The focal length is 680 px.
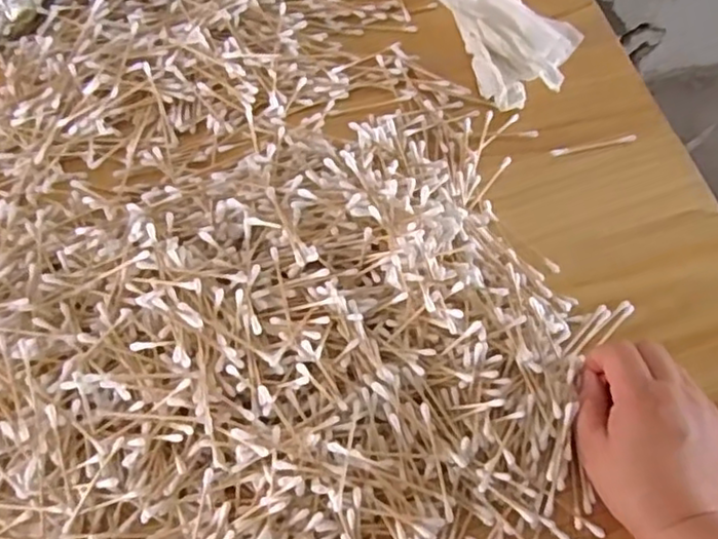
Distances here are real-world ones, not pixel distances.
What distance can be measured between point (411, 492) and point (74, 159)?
14.81 inches

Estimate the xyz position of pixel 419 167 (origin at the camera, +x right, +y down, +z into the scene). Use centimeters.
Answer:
(4.7, -7.9, 53.0)

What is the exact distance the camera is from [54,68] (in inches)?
22.63

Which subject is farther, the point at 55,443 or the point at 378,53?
the point at 378,53

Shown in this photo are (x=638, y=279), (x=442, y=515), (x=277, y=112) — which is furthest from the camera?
(x=277, y=112)

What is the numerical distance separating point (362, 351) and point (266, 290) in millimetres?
76

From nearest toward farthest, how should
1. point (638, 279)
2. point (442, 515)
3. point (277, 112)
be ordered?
1. point (442, 515)
2. point (638, 279)
3. point (277, 112)

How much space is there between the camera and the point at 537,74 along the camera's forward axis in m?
0.573

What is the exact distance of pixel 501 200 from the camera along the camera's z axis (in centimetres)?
54.1

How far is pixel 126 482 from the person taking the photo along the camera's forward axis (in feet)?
1.422

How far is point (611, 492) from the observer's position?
41.6 centimetres

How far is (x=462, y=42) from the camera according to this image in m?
0.604

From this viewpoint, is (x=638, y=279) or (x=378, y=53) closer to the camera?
(x=638, y=279)

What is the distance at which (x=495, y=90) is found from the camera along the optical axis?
1.883ft

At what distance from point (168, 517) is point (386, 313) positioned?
19.1 cm

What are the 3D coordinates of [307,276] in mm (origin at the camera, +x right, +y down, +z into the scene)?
(-34, 5, 456)

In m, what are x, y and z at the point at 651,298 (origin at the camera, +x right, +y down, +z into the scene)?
(0.217, 0.021, 0.504)

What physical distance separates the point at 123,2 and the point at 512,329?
1.484 ft

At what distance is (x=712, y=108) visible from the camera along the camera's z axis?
1158 mm

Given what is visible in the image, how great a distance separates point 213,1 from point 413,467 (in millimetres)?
434

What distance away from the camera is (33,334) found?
1.472 ft

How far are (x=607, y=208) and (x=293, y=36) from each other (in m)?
0.304

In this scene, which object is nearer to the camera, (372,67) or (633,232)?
(633,232)
